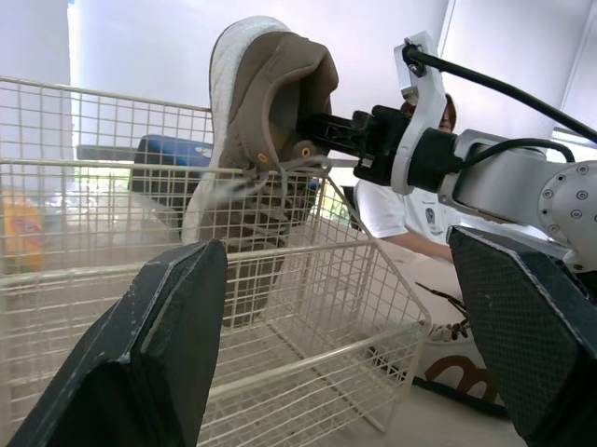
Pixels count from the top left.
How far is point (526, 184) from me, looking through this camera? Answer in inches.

9 in

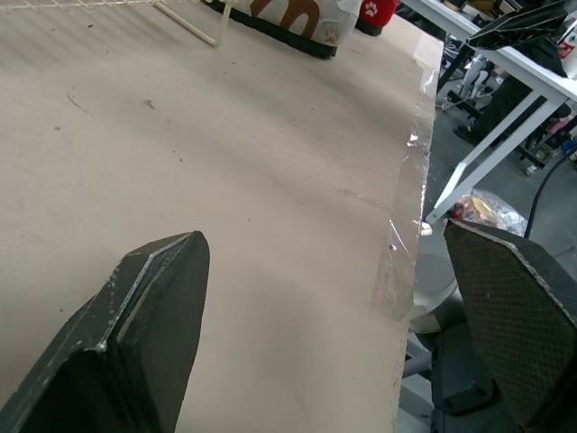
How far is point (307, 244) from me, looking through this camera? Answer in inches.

7 in

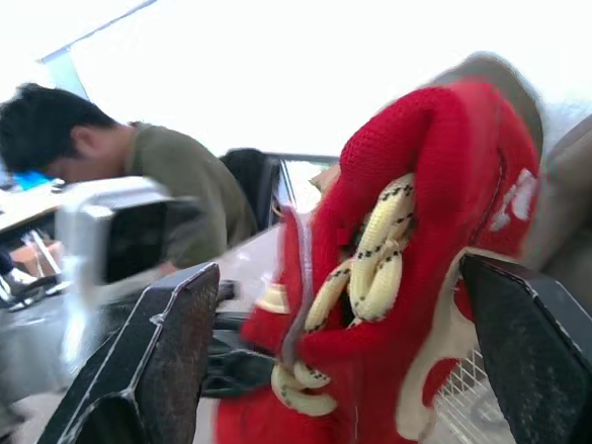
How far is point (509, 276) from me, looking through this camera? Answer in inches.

3 in

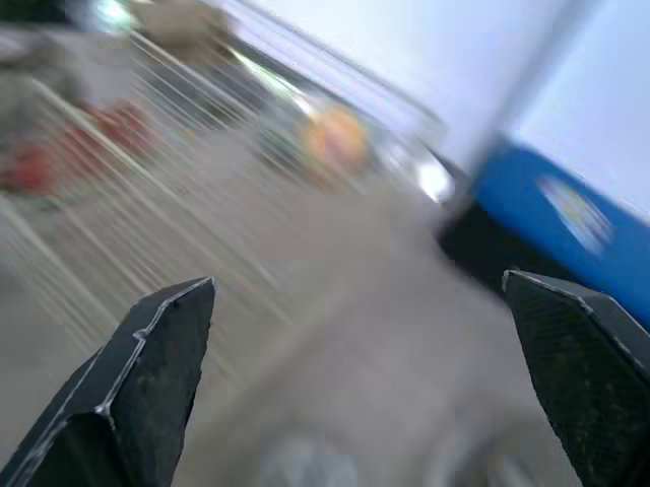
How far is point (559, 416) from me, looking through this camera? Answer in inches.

3 in

